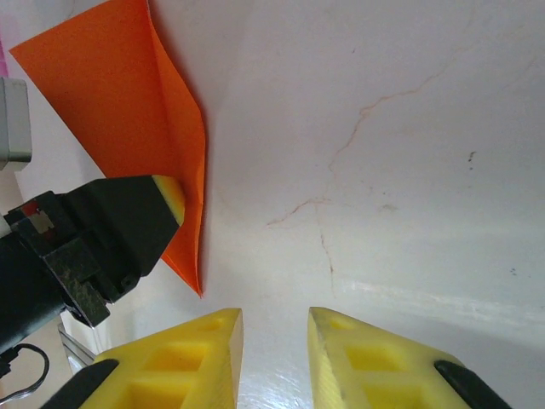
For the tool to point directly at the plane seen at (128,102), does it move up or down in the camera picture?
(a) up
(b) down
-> (a) up
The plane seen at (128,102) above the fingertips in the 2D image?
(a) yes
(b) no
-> (a) yes
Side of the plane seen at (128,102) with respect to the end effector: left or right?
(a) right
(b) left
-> (b) left
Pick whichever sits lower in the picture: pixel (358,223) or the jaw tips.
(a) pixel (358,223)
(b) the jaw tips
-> (b) the jaw tips
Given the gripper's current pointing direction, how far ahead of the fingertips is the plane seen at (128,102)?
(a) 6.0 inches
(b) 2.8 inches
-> (a) 6.0 inches
